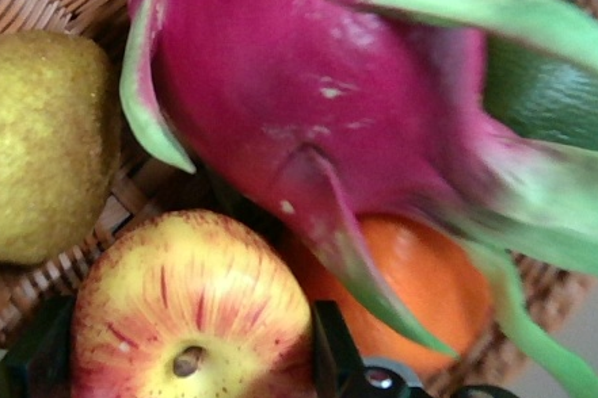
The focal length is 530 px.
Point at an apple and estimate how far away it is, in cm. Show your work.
Pixel: (193, 328)
Opposite edges: (72, 335), (311, 335)
Apparent span = 311 − 72 = 239 px
Actual span ≈ 6.2 cm
Distance from the camera = focal length × actual span ÷ apparent span = 530 × 6.2 ÷ 239 = 13.7 cm
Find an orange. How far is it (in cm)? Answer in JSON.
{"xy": [426, 267], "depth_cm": 16.3}
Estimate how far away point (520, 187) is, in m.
0.137
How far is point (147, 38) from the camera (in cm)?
13.3
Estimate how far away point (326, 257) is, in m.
0.145
